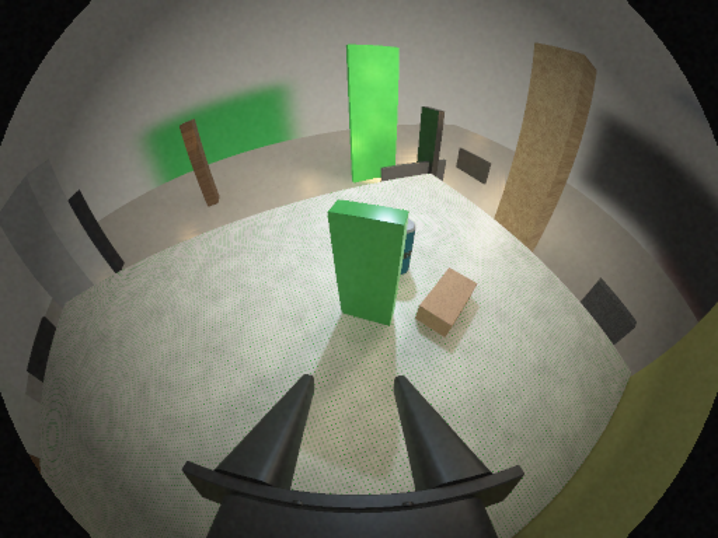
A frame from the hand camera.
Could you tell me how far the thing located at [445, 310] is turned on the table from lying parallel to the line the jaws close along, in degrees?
49°

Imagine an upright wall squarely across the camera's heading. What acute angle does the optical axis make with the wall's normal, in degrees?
47°

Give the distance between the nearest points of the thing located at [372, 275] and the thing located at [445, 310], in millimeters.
46 millimeters

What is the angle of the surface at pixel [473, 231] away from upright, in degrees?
90°

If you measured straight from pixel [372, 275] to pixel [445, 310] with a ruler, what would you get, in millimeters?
170 millimeters

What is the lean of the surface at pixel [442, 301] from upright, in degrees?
90°

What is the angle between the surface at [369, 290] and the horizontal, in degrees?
90°

